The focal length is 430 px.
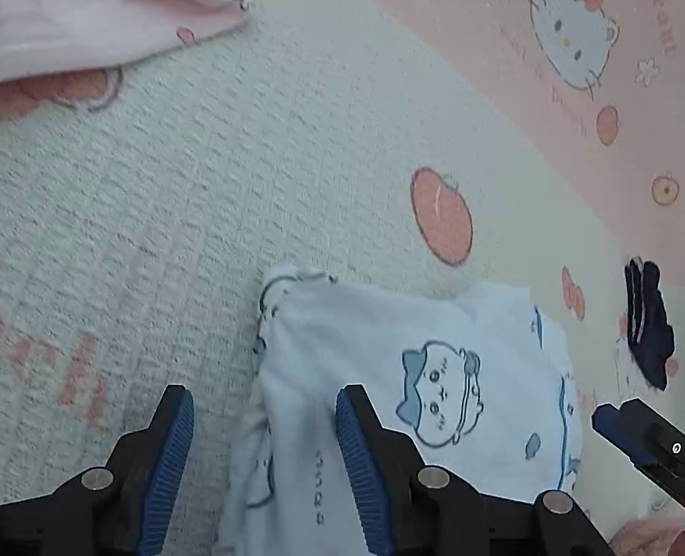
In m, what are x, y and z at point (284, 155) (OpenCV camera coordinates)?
(-0.023, -0.051, 0.170)

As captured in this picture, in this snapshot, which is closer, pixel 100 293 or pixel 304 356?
pixel 100 293

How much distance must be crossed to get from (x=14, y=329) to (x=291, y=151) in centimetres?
12.6

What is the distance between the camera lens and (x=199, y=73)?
152 millimetres

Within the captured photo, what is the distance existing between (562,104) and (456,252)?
379mm

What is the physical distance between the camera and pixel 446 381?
152 mm

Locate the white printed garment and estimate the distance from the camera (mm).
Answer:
[417,424], 140 mm

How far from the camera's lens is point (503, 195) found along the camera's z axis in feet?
0.949

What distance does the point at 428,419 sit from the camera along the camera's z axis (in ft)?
0.470

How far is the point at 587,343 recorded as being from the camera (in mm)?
345

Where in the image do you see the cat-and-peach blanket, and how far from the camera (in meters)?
[7,243], 0.095 meters

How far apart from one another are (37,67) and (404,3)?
0.916ft

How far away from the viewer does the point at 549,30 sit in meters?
0.415

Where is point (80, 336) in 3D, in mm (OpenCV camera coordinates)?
(-75, 17, 105)

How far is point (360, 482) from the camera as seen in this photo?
9.4 centimetres

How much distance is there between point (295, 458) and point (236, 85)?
5.71 inches

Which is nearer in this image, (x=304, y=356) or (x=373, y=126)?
(x=304, y=356)

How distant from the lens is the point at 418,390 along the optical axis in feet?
0.474

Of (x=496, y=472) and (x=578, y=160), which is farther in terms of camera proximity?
(x=578, y=160)
